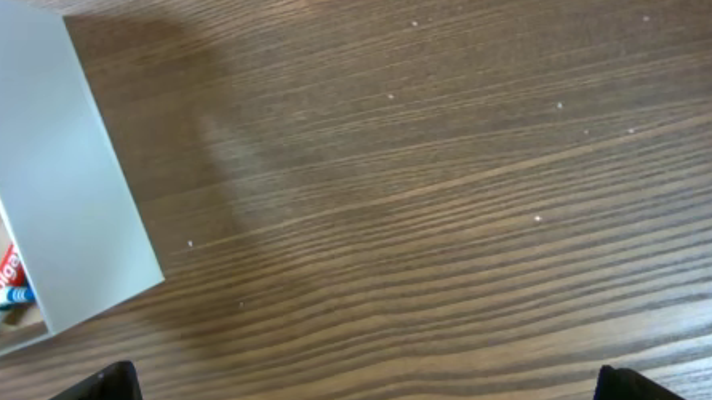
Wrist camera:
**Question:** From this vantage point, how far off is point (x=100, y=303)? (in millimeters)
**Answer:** Around 284 millimeters.

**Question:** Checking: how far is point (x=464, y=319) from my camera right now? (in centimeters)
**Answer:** 32.2 centimeters or so.

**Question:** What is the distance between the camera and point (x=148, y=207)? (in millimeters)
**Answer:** Depth: 347 millimeters.

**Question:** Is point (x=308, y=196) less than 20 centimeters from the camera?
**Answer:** No

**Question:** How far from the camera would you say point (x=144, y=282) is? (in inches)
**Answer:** The camera is 13.0 inches from point (x=144, y=282).

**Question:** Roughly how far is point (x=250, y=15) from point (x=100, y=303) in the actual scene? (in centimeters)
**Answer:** About 18.8 centimeters, straight-line.

